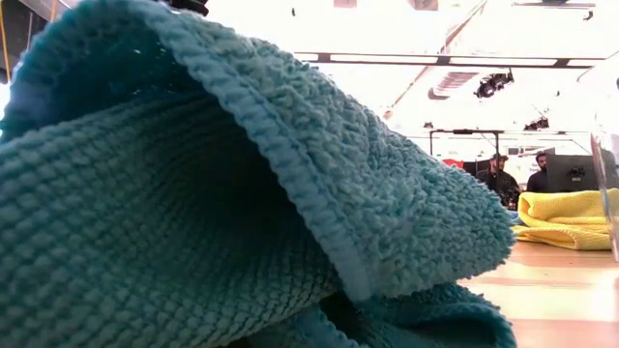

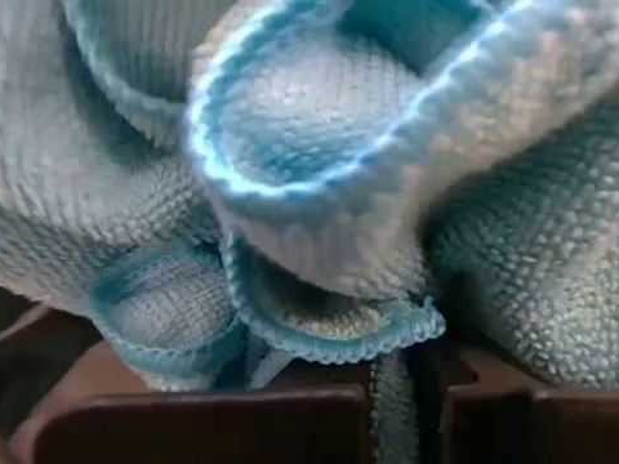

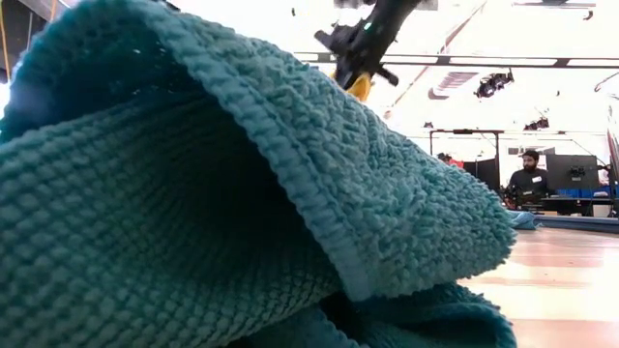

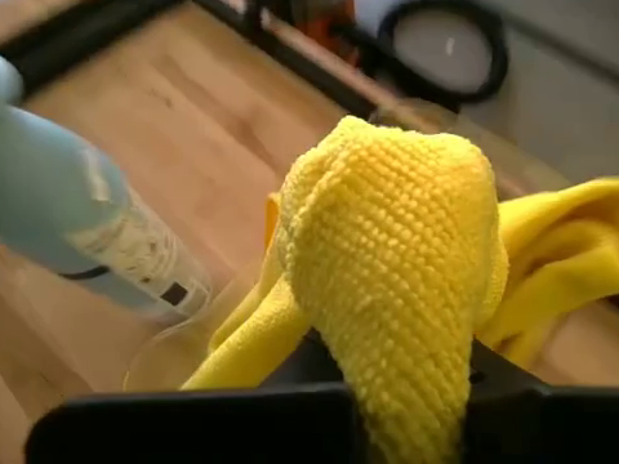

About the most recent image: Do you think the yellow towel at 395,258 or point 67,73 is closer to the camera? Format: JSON {"estimate": "yellow towel at 395,258"}
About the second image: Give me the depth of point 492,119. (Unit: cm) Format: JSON {"estimate_cm": 6.1}
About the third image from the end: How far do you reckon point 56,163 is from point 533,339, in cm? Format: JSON {"estimate_cm": 10.1}
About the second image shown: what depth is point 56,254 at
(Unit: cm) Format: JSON {"estimate_cm": 9.8}
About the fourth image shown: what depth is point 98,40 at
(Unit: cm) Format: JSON {"estimate_cm": 48.4}
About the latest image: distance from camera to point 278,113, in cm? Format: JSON {"estimate_cm": 42.3}
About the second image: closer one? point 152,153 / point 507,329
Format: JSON {"estimate": "point 507,329"}
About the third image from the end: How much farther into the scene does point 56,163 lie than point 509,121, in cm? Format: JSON {"estimate_cm": 3.0}
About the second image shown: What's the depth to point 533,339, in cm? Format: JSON {"estimate_cm": 7.2}
